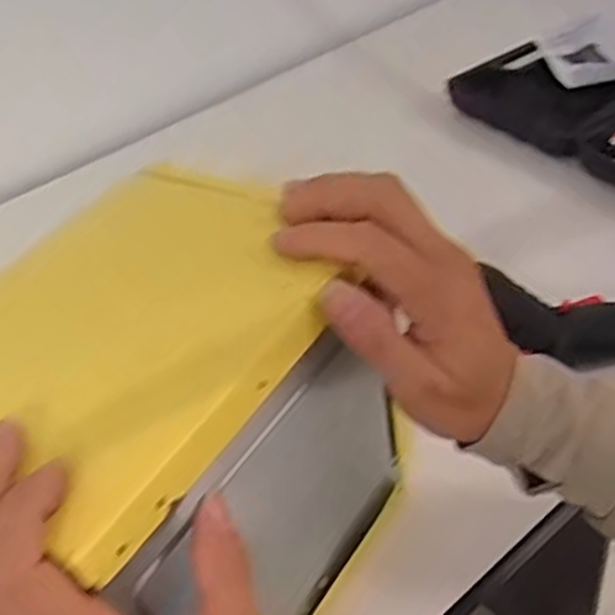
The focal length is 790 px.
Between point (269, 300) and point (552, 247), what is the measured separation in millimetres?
447

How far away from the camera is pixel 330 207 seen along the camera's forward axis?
1.156 ft

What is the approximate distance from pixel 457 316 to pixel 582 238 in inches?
15.50

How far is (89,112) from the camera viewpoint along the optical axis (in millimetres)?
725

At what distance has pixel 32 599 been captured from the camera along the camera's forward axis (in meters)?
0.237

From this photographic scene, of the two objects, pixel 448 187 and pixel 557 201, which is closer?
pixel 557 201

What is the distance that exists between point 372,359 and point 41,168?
1.682 ft

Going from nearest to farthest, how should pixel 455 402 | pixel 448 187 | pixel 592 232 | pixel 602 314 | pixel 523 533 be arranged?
1. pixel 455 402
2. pixel 523 533
3. pixel 602 314
4. pixel 592 232
5. pixel 448 187

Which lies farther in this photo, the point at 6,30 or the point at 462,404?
the point at 6,30

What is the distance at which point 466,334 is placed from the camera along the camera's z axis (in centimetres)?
33.6

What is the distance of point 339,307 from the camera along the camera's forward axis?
32.2 centimetres

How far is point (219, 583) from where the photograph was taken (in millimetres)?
276

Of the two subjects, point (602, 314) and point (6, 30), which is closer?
point (602, 314)

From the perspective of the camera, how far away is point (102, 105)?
2.373 ft

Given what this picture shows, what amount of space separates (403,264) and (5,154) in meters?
0.510

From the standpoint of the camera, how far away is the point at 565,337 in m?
0.508

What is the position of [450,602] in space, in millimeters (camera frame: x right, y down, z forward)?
(76, 158, 407)

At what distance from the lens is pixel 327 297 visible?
0.322 meters

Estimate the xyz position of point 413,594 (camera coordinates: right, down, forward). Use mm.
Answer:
(58, 157, 418)

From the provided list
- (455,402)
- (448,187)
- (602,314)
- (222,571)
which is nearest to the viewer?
(222,571)

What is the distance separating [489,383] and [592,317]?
0.212m

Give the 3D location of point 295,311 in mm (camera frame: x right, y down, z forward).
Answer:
(-4, 2, 323)

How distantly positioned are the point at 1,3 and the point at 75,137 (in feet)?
0.376
